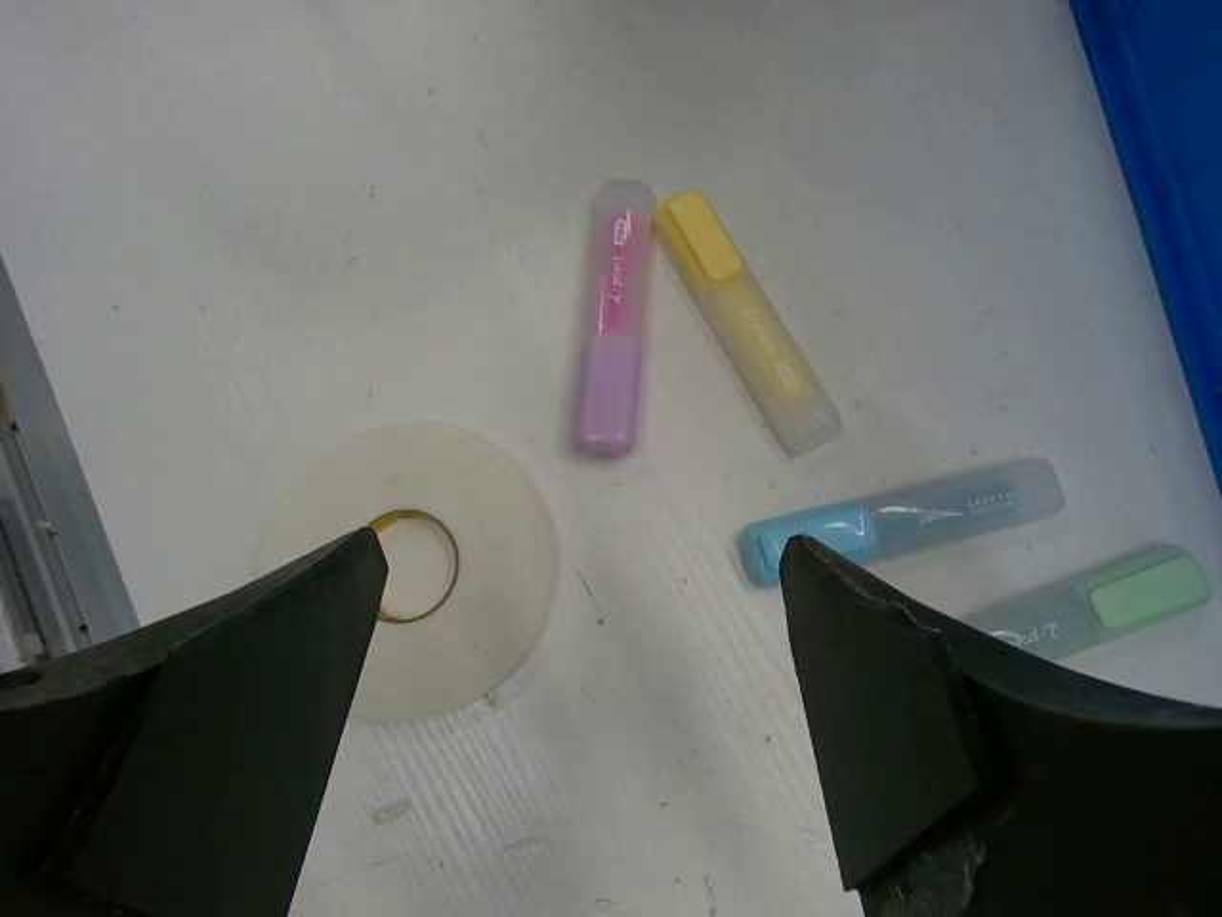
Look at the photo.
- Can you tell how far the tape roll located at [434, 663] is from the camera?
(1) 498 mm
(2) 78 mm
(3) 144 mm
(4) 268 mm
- 4
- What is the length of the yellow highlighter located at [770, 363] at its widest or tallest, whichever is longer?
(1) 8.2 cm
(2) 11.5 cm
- 2
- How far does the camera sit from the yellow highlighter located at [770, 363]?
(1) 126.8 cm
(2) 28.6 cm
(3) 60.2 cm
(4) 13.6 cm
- 2
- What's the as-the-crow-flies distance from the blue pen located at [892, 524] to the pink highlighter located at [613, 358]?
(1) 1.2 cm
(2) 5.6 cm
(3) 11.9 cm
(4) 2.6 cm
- 3
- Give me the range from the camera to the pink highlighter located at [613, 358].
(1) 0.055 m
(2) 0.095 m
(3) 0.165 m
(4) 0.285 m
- 4
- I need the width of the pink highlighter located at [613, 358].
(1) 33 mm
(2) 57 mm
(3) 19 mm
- 3
